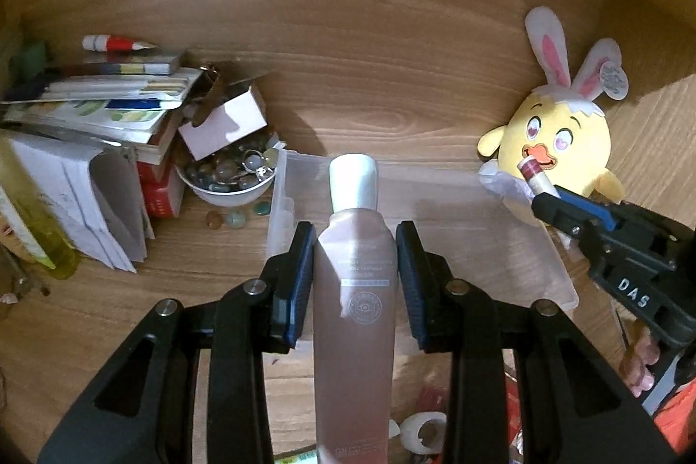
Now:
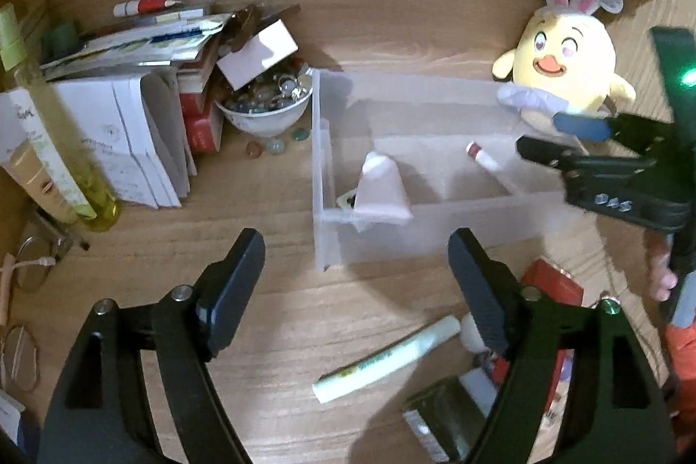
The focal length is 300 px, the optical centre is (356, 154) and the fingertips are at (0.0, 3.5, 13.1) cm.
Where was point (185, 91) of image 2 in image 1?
[142, 161]
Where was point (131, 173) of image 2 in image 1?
[86, 235]
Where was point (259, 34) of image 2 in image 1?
[225, 104]
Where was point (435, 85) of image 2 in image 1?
[412, 176]
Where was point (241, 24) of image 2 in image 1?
[209, 86]
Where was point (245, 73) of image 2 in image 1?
[208, 146]
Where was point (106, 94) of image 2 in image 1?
[57, 168]
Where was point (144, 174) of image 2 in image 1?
[98, 240]
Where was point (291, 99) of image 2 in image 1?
[254, 177]
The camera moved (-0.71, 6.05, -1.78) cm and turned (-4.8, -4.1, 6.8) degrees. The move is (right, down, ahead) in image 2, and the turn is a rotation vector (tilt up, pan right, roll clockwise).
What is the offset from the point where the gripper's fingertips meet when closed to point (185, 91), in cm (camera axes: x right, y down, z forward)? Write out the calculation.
Match in image 1: (142, 161)
Lens distortion: too large to triangulate
Depth by eye ≈ 22.4 cm
Right of the camera ≈ -14.8 cm
Down from the camera ≈ -5.4 cm
Offset = (right, down, depth) - fingertips = (-14.8, -5.4, 22.4) - (0.0, 3.5, 13.1) = (-14.8, -8.9, 9.3) cm
Between the fingers? no
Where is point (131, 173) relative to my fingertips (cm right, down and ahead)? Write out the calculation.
Match in image 1: (86, 235)
Lens distortion: too large to triangulate
Depth by eye ≈ 20.1 cm
Right of the camera ≈ -19.0 cm
Down from the camera ≈ 1.6 cm
Offset = (right, down, depth) - fingertips = (-19.0, 1.6, 20.1) - (0.0, 3.5, 13.1) = (-19.0, -1.9, 7.0) cm
Between the fingers? no
